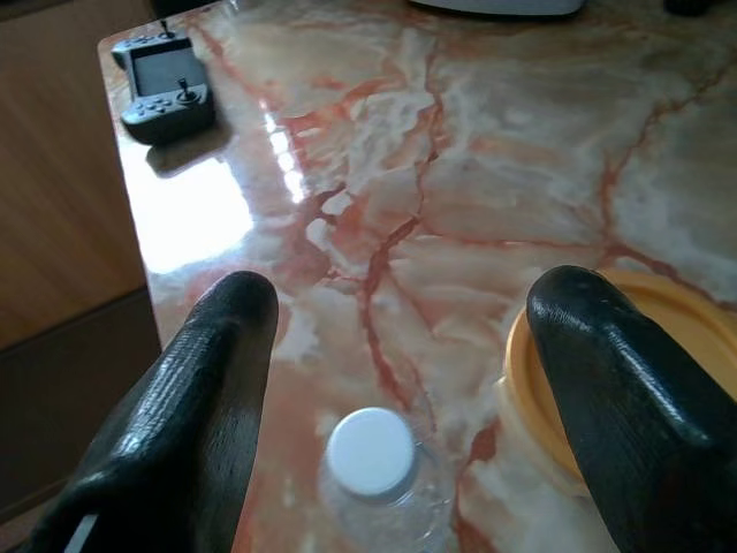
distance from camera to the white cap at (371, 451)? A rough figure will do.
Roughly 15 cm.
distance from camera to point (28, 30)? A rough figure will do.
Roughly 83 cm.
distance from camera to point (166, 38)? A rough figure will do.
Roughly 59 cm.
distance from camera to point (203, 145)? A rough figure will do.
Roughly 50 cm.
